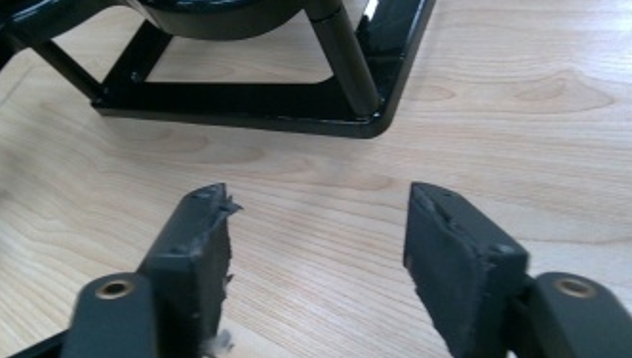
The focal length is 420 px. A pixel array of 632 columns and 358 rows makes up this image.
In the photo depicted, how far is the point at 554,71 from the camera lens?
0.689 ft

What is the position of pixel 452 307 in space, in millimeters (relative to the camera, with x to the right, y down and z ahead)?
(26, 25, 82)

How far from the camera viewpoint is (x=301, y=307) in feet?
0.637

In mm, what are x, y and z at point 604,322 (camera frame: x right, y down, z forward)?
(42, 21, 62)

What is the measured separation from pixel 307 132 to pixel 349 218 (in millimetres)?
65

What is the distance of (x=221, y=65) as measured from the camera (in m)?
0.321

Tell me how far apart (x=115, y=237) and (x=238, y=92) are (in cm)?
12.9

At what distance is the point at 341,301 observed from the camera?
18.8 cm

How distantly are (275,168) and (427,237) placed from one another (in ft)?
0.530

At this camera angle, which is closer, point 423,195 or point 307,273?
point 423,195

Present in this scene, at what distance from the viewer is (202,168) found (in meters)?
0.269

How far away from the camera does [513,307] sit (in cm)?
7.4

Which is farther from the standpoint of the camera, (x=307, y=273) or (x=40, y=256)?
(x=40, y=256)

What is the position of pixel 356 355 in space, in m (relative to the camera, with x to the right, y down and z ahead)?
(0.017, 0.075, 0.174)

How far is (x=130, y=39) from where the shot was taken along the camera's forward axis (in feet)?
1.338

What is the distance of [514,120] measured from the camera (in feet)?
0.669

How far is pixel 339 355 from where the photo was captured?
0.579 feet

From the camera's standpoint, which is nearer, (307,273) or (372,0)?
(307,273)

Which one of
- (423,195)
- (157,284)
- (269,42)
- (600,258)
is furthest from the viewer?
(269,42)

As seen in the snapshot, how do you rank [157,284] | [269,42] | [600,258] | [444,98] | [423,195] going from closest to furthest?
[157,284]
[423,195]
[600,258]
[444,98]
[269,42]

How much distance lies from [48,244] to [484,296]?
12.44 inches

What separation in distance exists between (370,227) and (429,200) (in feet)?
0.360

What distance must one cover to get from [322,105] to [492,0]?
11.5 cm
